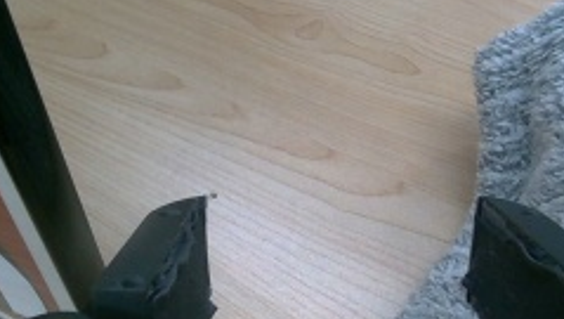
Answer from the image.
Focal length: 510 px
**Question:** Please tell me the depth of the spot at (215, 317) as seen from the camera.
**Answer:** It's about 7.4 in away.

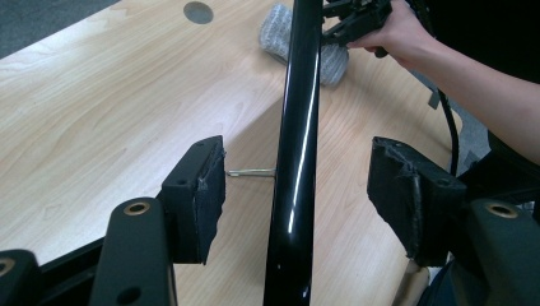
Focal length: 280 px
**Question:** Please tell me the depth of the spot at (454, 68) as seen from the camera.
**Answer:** It's about 15.1 in away.

